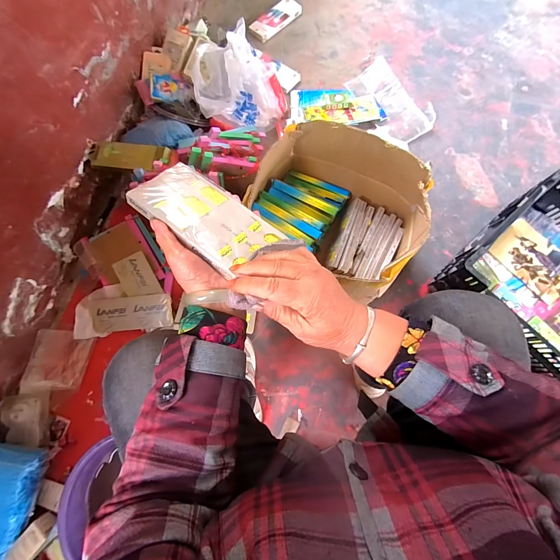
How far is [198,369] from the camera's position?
0.284 m

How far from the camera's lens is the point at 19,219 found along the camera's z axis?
653 mm

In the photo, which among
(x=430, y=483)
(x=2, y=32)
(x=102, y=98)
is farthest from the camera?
(x=102, y=98)

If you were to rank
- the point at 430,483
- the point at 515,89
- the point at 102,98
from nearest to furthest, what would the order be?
the point at 430,483 → the point at 102,98 → the point at 515,89

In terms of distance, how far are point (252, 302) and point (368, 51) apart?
123.4 cm

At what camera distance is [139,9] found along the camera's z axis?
0.852 meters

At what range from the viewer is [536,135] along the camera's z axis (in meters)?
0.971

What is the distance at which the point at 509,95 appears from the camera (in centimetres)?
102.1

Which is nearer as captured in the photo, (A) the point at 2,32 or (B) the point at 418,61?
(A) the point at 2,32

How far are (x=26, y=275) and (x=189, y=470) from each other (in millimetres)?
714

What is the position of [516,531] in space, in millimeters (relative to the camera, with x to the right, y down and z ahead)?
(137, 145, 168)

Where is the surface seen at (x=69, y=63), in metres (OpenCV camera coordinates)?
(-0.488, -0.501, 0.675)

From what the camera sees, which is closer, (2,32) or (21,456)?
(2,32)

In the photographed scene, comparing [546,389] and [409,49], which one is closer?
[546,389]

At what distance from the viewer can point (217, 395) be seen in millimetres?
288

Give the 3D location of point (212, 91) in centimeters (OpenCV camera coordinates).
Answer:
(-19.2, -53.9, 83.1)

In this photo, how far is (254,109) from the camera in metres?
0.918

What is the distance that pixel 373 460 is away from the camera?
0.273 meters

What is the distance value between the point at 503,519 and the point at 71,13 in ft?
3.509

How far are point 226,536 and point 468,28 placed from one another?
65.56 inches

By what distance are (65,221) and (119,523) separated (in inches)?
30.40

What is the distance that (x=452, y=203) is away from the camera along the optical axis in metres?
0.897

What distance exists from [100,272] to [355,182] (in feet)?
2.465
